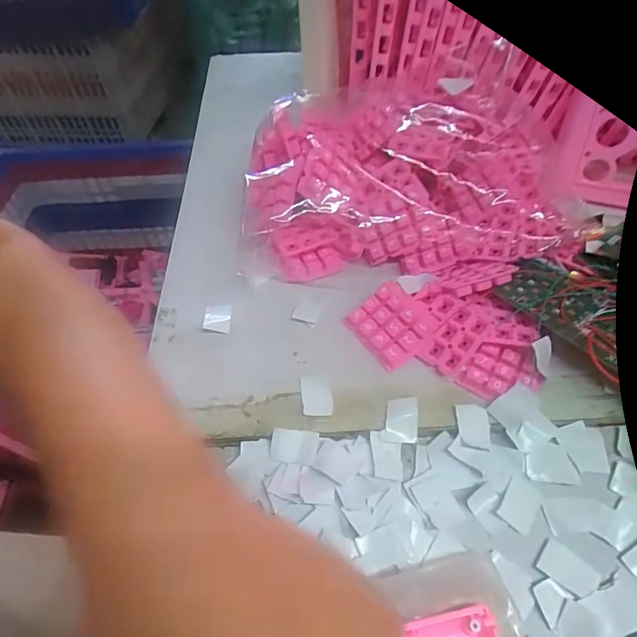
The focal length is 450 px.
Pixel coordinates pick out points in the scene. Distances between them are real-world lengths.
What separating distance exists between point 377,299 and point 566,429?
0.153 metres

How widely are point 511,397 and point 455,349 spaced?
47 millimetres

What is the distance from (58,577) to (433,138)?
1.476 feet

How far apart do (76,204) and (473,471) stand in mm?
1103

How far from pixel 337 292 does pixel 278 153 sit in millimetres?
130

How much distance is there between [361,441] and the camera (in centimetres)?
29.3

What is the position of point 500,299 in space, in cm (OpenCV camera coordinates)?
(13.6, -1.4, 33.9)

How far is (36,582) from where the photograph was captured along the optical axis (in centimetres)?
32.9

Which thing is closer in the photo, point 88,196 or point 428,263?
point 428,263

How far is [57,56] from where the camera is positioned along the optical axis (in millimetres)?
1408

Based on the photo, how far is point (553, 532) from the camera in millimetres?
266

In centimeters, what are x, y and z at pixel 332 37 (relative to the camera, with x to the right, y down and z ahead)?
(1.9, -37.7, 61.1)

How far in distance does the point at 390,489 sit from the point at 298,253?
0.198 meters

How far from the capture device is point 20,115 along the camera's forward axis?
162.0cm

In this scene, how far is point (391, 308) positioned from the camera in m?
0.337

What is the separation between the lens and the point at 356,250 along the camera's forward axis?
38.4 cm

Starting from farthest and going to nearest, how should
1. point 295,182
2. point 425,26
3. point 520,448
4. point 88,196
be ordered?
point 88,196
point 425,26
point 295,182
point 520,448

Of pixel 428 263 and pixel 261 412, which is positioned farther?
pixel 428 263

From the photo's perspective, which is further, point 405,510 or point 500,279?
point 500,279

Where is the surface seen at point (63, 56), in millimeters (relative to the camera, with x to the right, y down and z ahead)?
(-792, -814, 1410)

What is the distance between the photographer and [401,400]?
1.002 feet

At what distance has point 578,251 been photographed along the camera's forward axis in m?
0.386

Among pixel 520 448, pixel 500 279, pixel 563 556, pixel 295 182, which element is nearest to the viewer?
pixel 563 556
